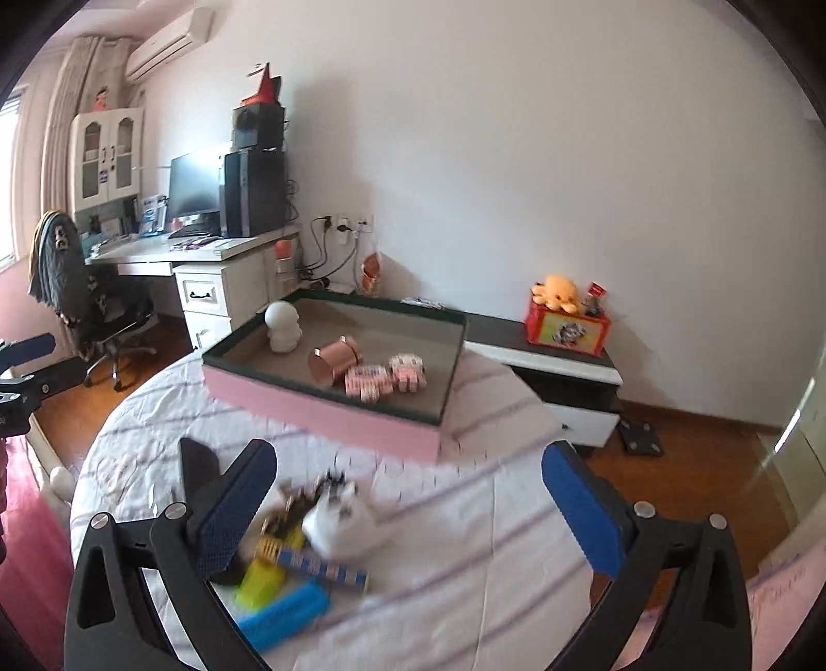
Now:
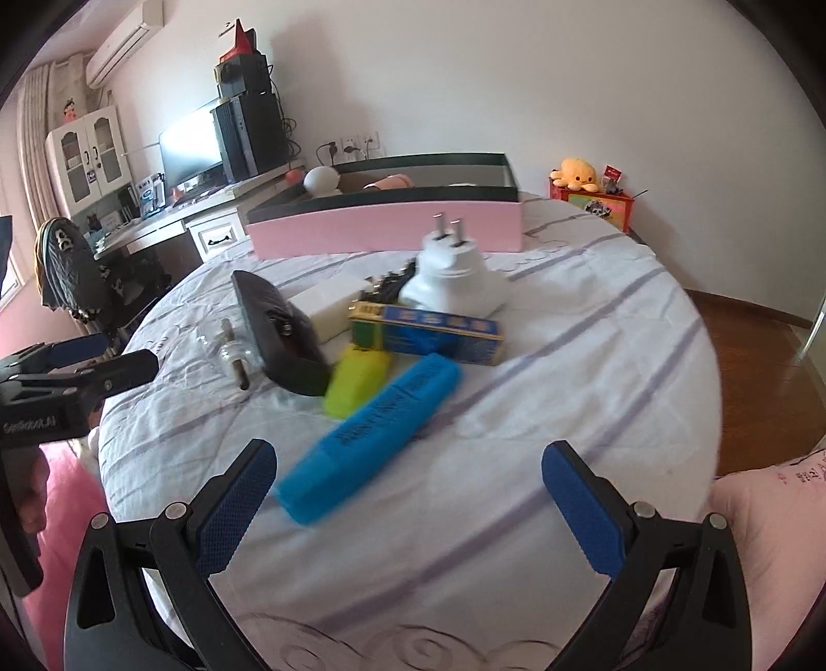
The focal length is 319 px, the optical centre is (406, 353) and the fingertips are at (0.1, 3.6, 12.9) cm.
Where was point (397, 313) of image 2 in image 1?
[287, 559]
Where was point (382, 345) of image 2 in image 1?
[278, 567]
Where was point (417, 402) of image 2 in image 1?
[292, 620]
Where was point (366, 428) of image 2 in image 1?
[258, 628]
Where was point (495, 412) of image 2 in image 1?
[347, 637]
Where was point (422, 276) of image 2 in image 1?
[315, 525]
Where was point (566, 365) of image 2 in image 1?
[413, 614]
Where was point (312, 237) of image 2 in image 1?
[255, 400]
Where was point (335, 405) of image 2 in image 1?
[243, 602]
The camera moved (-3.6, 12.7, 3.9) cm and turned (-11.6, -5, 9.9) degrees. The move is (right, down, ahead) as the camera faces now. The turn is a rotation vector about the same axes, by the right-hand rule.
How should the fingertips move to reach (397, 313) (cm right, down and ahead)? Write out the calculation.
Same point in image 1: (287, 559)
Lens distortion: too large to triangulate
Depth ≈ 16.0 cm
Right of the camera = (x − centre x) × depth / focal length = (397 − 406) × 16.0 / 319 = -0.5 cm
Down from the camera = (y − centre y) × depth / focal length = (313 − 353) × 16.0 / 319 = -2.0 cm
Offset = (right, down, depth) − fingertips = (-0.5, -2.0, 16.0) − (0.1, 3.6, 12.9) = (-0.6, -5.6, 3.1) cm
Between the fingers? no
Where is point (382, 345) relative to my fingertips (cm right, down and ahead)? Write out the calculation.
Same point in image 1: (278, 567)
Lens distortion: too large to triangulate
Depth ≈ 16.5 cm
Right of the camera = (x − centre x) × depth / focal length = (382 − 406) × 16.5 / 319 = -1.2 cm
Down from the camera = (y − centre y) × depth / focal length = (345 − 353) × 16.5 / 319 = -0.4 cm
Offset = (right, down, depth) − fingertips = (-1.2, -0.4, 16.5) − (0.1, 3.6, 12.9) = (-1.3, -4.0, 3.6) cm
Between the fingers? no
